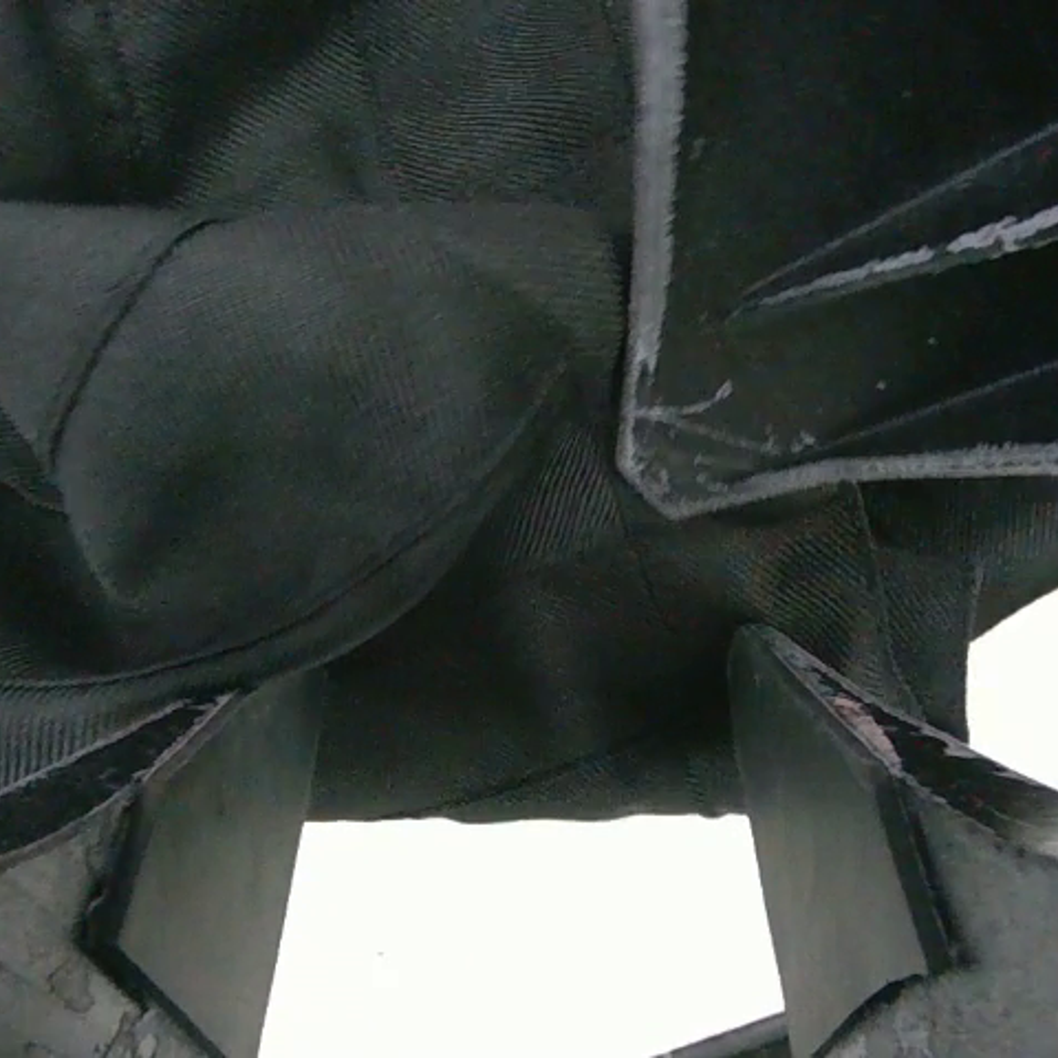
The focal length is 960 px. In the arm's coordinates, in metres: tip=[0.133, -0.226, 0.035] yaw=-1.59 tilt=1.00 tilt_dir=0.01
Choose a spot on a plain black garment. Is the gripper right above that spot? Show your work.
Plain black garment: pixel (111, 292)
Spot straight below the gripper: (525, 651)
Error right in the image ≈ -0.045 m
Error up in the image ≈ 0.042 m
Image right, in the arm's axes = (cos(yaw), sin(yaw)) = (cos(-1.59), sin(-1.59)) = (-0.019, -1.000)
Image up, in the arm's axes = (-sin(yaw), cos(yaw)) = (1.000, -0.019)
Move = error right × image right + error up × image up = -0.045 × (-0.019, -1.000) + 0.042 × (1.000, -0.019) = (0.043, 0.044) m
Target = tip + move = (0.133, -0.226) + (0.043, 0.044) = (0.176, -0.182) m
Length of the move = √(0.043² + 0.044²) = 0.062 m
Lined up (within 0.02 m)? 0.062 ≥ 0.02, so no
